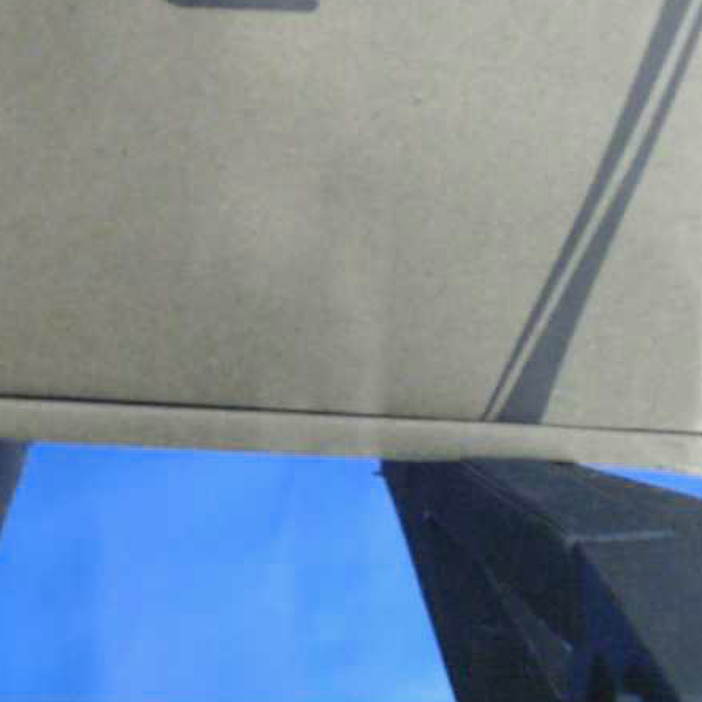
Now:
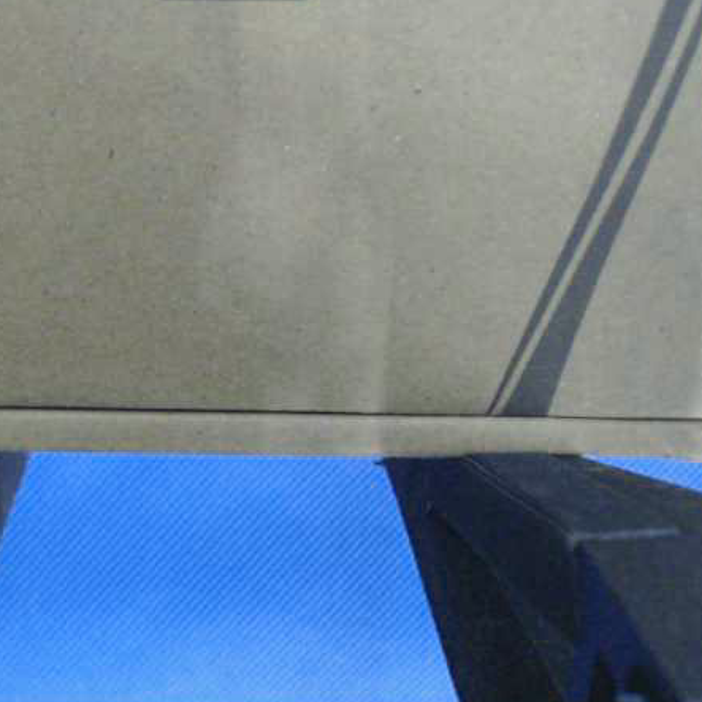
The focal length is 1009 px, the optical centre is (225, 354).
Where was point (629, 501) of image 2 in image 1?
on the gripper
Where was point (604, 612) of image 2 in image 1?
on the gripper
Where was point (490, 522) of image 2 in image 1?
on the gripper
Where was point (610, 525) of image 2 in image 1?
on the gripper
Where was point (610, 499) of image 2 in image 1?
on the gripper
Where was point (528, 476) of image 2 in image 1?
on the gripper
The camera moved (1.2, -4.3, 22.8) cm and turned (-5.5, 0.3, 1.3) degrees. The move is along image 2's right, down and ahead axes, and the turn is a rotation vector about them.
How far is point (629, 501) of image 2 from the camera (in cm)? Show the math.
Match in image 1: it moves with the camera, so can't triangulate
Depth ≈ 9.7 cm
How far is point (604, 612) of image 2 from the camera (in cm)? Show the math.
Match in image 1: it moves with the camera, so can't triangulate
Depth ≈ 8.2 cm
